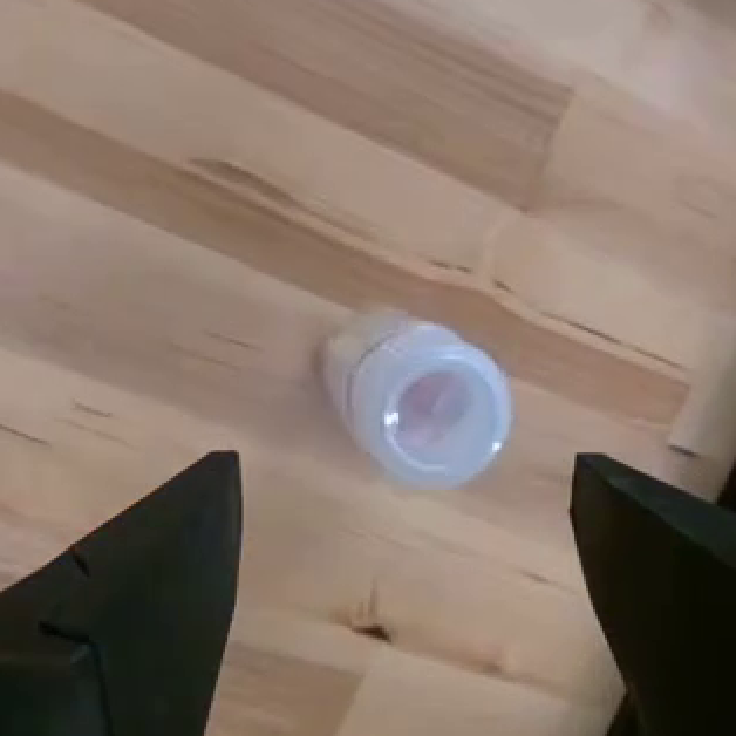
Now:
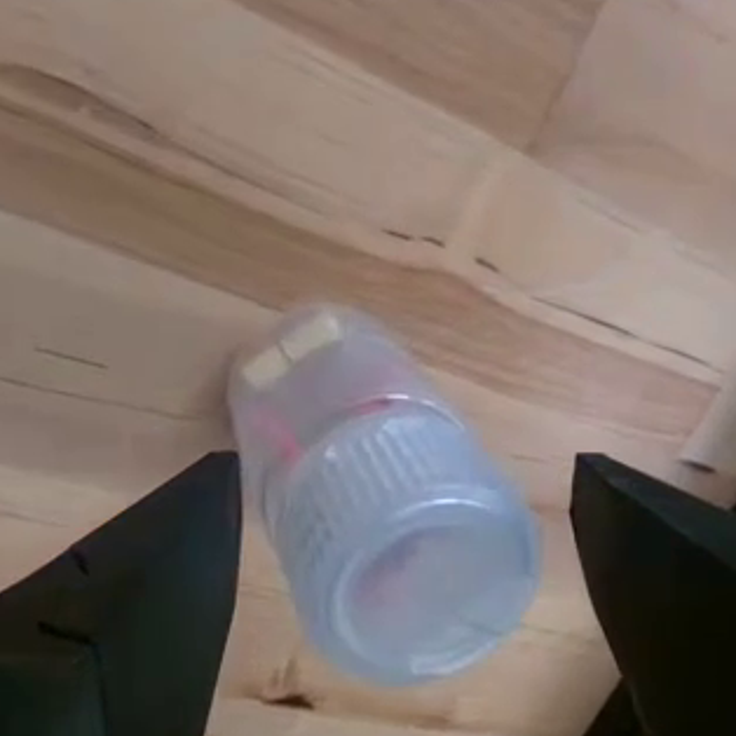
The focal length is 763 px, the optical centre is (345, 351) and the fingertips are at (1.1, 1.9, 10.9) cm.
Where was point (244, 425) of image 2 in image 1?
[335, 392]
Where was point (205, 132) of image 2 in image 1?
[318, 198]
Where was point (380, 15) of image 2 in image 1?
[419, 127]
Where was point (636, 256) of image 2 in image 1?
[612, 284]
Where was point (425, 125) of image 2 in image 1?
[454, 194]
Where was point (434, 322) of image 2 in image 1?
[467, 325]
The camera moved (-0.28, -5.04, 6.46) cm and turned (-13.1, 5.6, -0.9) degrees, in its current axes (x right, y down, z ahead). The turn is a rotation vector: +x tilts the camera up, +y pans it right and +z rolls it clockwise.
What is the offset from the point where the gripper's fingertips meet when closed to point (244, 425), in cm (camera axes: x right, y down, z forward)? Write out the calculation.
Same point in image 1: (335, 392)
Lens distortion: small
With the camera's turn undone = (335, 392) rotated by (13.1, -5.6, 0.9) degrees = (260, 215)
Disparity in y = 215 - 425 = -210 px
Pixels from centre = 215 - 351 = -136 px
Depth = (focal length * move down - pixels from centre * move ahead) / disparity = (763 * (-5.04) - (-136) * 6.46) / (-210) = (-3845.52 - (-878.56)) / (-210) = -2966.96 / (-210) = 14.1 cm
Right of the camera = (x - centre x) * depth / focal length = (244 - 345) * 14.1 / 763 = -1.9 cm
Down from the camera = (y - centre y) * depth / focal length = (425 - 351) * 14.1 / 763 = 1.4 cm
From the fingertips = (right, down, depth) - fingertips = (-1.9, 1.4, 14.1) - (1.1, 1.9, 10.9) = (-3.0, -0.5, 3.2) cm
Is that point where the fingertips would close? no
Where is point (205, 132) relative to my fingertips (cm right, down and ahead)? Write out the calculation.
Same point in image 1: (318, 198)
Lens distortion: small
With the camera's turn undone = (318, 198) rotated by (13.1, -5.6, 0.9) degrees = (242, 1)
Disparity in y = 1 - 132 = -131 px
Pixels from centre = 1 - 351 = -350 px
Depth = (focal length * move down - pixels from centre * move ahead) / disparity = (763 * (-5.04) - (-350) * 6.46) / (-131) = (-3845.52 - (-2261)) / (-131) = -1584.52 / (-131) = 12.1 cm
Right of the camera = (x - centre x) * depth / focal length = (205 - 345) * 12.1 / 763 = -2.2 cm
Down from the camera = (y - centre y) * depth / focal length = (132 - 351) * 12.1 / 763 = -3.5 cm
From the fingertips = (right, down, depth) - fingertips = (-2.2, -3.5, 12.1) - (1.1, 1.9, 10.9) = (-3.3, -5.4, 1.2) cm
Is that point where the fingertips would close? no
